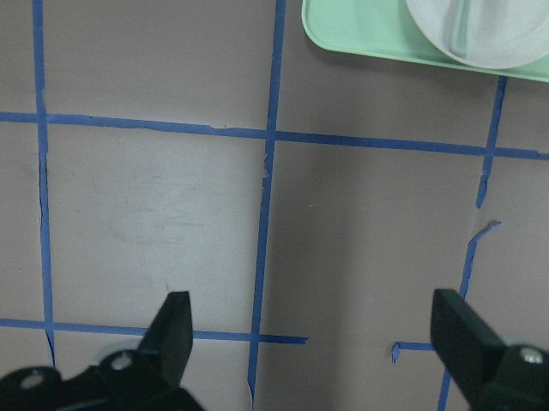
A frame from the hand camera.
Would a move to the left bring the gripper in line with the plate at pixel <483, 33>? No
To aim at the plate at pixel <483, 33>, must I shift up or down in what my camera sees? up
Is the gripper going to be short of the plate at pixel <483, 33> even after moving 50 cm in the direction it points? No
